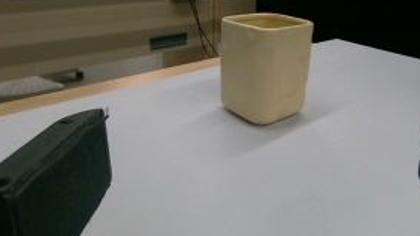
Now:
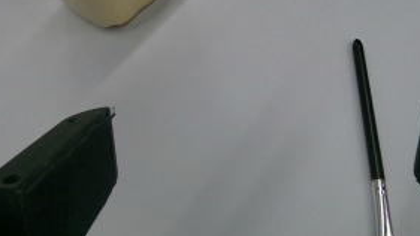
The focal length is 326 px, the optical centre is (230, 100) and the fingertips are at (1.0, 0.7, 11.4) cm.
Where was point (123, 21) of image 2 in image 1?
[268, 121]
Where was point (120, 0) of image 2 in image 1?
[273, 105]
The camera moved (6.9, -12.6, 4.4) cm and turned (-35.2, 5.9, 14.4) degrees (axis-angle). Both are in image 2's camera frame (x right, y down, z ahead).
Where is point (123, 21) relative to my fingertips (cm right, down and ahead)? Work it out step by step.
Same point in image 1: (268, 121)
Lens distortion: small
With the camera's turn undone = (268, 121) rotated by (35.2, -5.9, -14.4) degrees = (213, -105)
Shift in y = -105 - 21 = -126 px
Pixels from centre = -105 - 100 = -205 px
Depth = (focal length × move down - pixels from centre × move ahead) / shift = (326 × (-12.6) - (-205) × 4.4) / (-126) = (-4107.6 - (-902)) / (-126) = -3205.6 / (-126) = 25.4 cm
Right of the camera = (x - centre x) × depth / focal length = (123 - 230) × 25.4 / 326 = -8.3 cm
Down from the camera = (y - centre y) × depth / focal length = (21 - 100) × 25.4 / 326 = -6.2 cm
From the fingertips = (right, down, depth) - fingertips = (-8.3, -6.2, 25.4) - (1.0, 0.7, 11.4) = (-9.3, -6.9, 14.0) cm
Would closing now pinch that exact spot? no
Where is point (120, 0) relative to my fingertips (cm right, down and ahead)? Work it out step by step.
Same point in image 1: (273, 105)
Lens distortion: small
With the camera's turn undone = (273, 105) rotated by (35.2, -5.9, -14.4) degrees = (214, -129)
Shift in y = -129 - 0 = -129 px
Pixels from centre = -129 - 100 = -229 px
Depth = (focal length × move down - pixels from centre × move ahead) / shift = (326 × (-12.6) - (-229) × 4.4) / (-129) = (-4107.6 - (-1007.6)) / (-129) = -3100 / (-129) = 24.0 cm
Right of the camera = (x - centre x) × depth / focal length = (120 - 230) × 24.0 / 326 = -8.1 cm
Down from the camera = (y - centre y) × depth / focal length = (0 - 100) × 24.0 / 326 = -7.4 cm
From the fingertips = (right, down, depth) - fingertips = (-8.1, -7.4, 24.0) - (1.0, 0.7, 11.4) = (-9.1, -8.1, 12.6) cm
Would closing now pinch that exact spot? no
